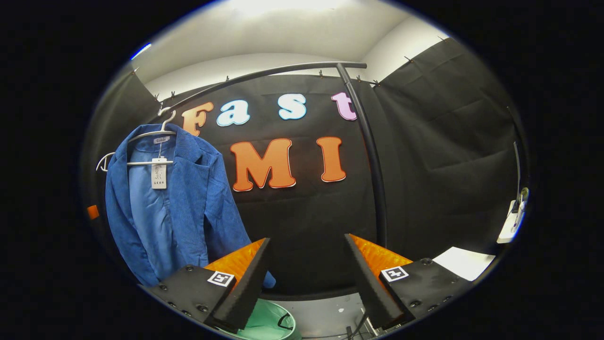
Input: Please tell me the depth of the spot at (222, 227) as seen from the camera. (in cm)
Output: approximately 34.1 centimetres
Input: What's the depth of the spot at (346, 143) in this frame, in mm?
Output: approximately 934 millimetres
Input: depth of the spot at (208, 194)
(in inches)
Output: approximately 13.3 inches
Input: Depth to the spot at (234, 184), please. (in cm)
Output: approximately 83.4 centimetres
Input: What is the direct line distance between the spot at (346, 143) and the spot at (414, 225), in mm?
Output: approximately 816 millimetres
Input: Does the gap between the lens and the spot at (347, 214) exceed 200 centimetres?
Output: no
